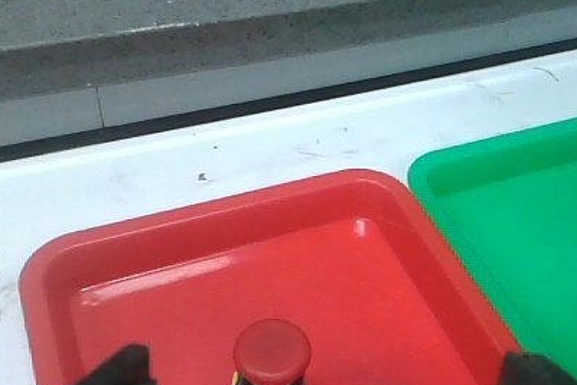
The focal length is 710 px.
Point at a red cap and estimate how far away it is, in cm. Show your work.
Pixel: (271, 348)
Edges: (246, 327), (297, 378)
Apparent size = √((297 − 246)² + (378 − 327)²) = 72 px
Actual size ≈ 3.7 cm
Depth = focal length × actual size / apparent size = 710 × 3.7 / 72 = 36.5 cm
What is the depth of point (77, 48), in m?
0.49
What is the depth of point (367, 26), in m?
0.57
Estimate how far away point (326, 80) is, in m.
0.61
